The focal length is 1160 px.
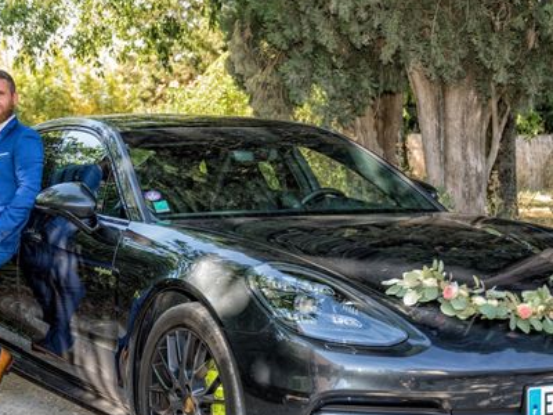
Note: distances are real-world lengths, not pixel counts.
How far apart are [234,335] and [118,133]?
1722 mm

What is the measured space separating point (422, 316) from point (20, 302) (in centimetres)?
251

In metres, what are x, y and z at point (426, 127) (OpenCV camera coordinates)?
(1.38, -0.73, 10.68)

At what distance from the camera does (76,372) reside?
5.24 metres

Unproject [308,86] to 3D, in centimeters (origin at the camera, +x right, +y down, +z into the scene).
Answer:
(31, -116, 1108)

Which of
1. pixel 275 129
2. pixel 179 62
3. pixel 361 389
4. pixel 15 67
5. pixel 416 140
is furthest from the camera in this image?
pixel 179 62

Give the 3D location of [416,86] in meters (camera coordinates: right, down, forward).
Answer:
(1.27, -1.09, 10.52)

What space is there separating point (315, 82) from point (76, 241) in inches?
247

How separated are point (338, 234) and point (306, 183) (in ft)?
2.70

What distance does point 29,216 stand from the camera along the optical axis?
230 inches

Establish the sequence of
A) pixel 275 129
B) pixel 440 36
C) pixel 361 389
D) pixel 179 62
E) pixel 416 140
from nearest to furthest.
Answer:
pixel 361 389 → pixel 275 129 → pixel 440 36 → pixel 416 140 → pixel 179 62

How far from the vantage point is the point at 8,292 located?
5.95 m

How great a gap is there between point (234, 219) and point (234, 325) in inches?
39.0

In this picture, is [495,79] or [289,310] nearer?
[289,310]

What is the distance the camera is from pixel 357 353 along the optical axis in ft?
12.7

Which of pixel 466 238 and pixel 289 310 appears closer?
pixel 289 310

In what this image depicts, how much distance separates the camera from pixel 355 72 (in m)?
11.1

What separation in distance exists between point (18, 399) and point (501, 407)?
10.5 feet

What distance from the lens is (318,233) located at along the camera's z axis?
483 centimetres

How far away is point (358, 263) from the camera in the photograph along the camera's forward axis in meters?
4.42

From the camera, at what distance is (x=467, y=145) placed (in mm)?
10534

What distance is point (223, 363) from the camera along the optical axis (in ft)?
13.6
